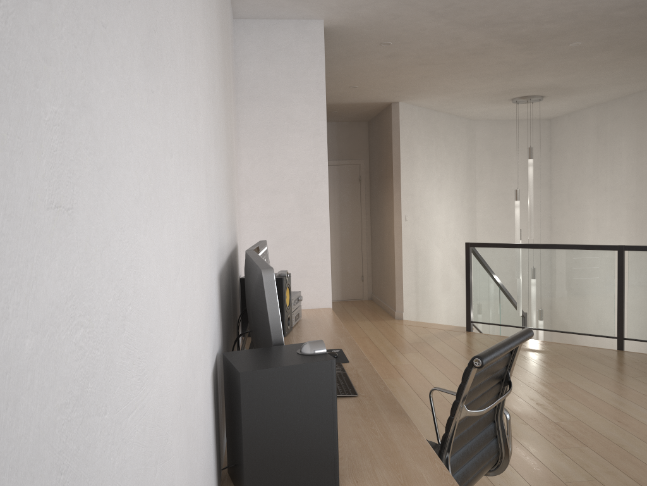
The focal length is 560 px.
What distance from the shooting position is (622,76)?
582 cm

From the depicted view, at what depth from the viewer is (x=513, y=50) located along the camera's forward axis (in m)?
4.67

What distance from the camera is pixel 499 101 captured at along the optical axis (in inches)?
278

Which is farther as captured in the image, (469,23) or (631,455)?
(469,23)

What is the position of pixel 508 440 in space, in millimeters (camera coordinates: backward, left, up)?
(-2141, -706, -752)

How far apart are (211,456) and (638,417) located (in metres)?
3.44

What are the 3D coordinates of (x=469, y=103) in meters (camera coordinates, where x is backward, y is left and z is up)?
(-7.13, -1.86, 1.77)

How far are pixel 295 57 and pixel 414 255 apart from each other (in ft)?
13.1

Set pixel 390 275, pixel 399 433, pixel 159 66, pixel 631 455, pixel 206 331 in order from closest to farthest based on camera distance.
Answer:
pixel 159 66 → pixel 206 331 → pixel 399 433 → pixel 631 455 → pixel 390 275

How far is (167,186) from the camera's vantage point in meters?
0.78

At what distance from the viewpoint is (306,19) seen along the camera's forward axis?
3743 millimetres

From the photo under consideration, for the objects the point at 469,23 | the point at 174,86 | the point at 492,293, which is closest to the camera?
the point at 174,86

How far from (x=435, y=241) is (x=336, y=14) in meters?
4.50

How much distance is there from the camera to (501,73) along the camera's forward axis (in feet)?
18.0

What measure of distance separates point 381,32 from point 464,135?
4.58 m

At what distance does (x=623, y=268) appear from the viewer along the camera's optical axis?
5273 mm

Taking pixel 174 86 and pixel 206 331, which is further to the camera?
pixel 206 331

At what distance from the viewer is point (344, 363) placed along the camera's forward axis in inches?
98.6

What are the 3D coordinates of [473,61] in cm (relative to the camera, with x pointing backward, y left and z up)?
(-501, -134, 162)

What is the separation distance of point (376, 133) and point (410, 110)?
90 cm

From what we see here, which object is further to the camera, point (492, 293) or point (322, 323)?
point (492, 293)

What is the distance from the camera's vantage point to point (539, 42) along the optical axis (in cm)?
447

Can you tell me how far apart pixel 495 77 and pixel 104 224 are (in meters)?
5.80
